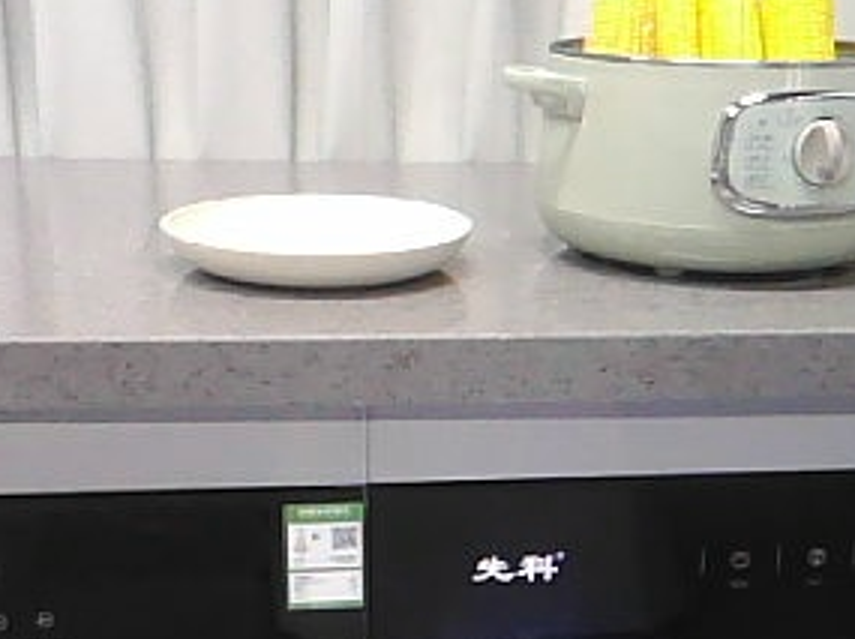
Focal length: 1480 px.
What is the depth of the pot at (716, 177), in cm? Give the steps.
True size ≈ 12.3 cm
Endpoints: (716, 272), (718, 65)
Apparent size = √((718 − 716)² + (272 − 65)²) = 207 px
Depth = focal length × true size / apparent size = 1480 × 12.3 / 207 = 87.9 cm
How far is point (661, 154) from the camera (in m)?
0.90
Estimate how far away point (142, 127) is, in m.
1.38
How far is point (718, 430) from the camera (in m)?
0.85
